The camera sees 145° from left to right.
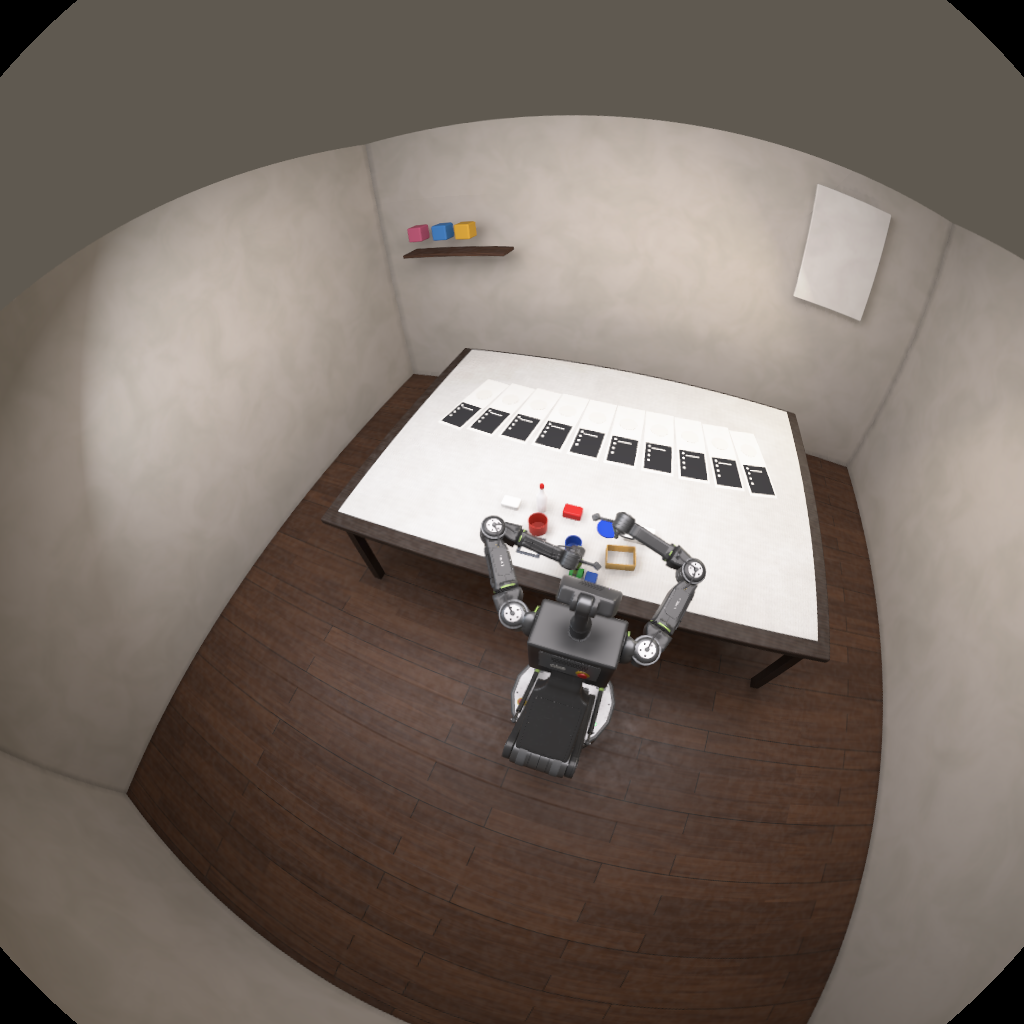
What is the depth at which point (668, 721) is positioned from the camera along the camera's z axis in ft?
6.23

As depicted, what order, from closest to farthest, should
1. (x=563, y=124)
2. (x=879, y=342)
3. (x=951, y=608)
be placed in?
(x=951, y=608) → (x=563, y=124) → (x=879, y=342)

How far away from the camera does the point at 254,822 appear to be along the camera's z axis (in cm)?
153.5

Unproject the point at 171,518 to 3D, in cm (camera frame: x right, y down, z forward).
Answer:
(-217.2, 4.1, 194.4)

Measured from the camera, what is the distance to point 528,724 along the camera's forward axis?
134.8 cm

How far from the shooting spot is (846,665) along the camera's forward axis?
1.90 meters

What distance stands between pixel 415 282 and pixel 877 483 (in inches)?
178.18

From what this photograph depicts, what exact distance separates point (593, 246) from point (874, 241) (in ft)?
7.07

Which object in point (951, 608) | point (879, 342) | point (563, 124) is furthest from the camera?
point (879, 342)

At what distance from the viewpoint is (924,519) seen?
1721mm

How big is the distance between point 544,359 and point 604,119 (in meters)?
1.92

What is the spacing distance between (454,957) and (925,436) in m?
4.31

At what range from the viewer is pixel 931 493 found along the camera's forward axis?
1.67 meters

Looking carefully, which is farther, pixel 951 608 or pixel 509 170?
pixel 509 170

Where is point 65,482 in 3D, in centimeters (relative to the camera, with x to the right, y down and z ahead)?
(-234.2, -15.5, 118.0)

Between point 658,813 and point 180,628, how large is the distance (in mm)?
3204

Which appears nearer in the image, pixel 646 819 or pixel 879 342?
pixel 646 819

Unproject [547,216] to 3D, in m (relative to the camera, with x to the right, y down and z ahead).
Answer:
(0.271, -2.259, 2.517)

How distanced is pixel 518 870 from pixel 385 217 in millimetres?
4804

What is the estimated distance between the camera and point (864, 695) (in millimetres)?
1739

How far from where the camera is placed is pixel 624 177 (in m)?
2.08

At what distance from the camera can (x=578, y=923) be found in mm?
1229

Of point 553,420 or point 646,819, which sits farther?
point 553,420
